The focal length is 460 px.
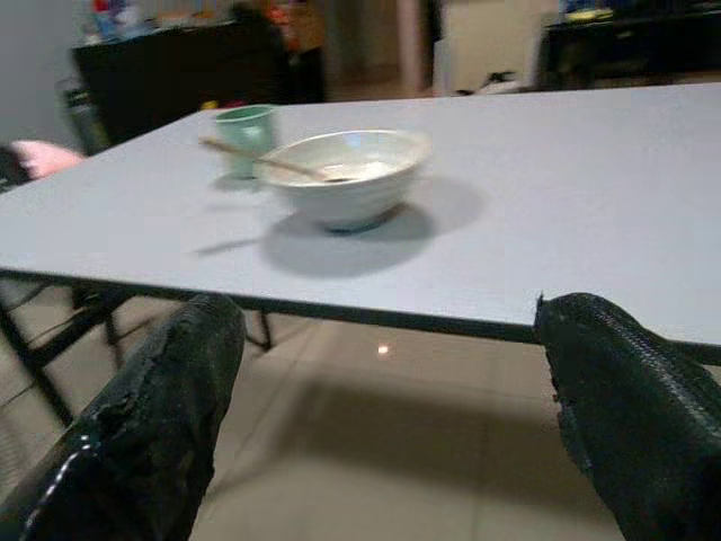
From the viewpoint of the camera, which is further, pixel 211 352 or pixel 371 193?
pixel 371 193

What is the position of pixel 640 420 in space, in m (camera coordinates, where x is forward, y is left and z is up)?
(0.068, -0.042, -0.023)

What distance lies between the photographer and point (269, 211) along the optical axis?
1.530ft

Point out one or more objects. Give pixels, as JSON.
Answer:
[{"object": "bowl", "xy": [344, 175]}]

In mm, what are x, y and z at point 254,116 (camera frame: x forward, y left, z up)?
(530, 121, 173)

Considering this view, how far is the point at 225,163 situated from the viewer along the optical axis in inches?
24.36

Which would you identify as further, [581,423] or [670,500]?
[581,423]

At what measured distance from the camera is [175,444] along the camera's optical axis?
0.067 m

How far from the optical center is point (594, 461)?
0.080 m

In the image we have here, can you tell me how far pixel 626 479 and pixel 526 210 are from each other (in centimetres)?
35.9

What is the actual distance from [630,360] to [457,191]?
1.308 ft

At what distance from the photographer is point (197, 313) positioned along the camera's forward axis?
86 mm

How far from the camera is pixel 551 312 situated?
95mm

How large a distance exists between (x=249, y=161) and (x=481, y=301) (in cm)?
36.3

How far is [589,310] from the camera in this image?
8.5 cm

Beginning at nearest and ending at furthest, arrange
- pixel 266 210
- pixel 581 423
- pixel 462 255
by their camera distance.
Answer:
1. pixel 581 423
2. pixel 462 255
3. pixel 266 210

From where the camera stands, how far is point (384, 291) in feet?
1.062

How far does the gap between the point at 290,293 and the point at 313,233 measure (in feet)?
0.301
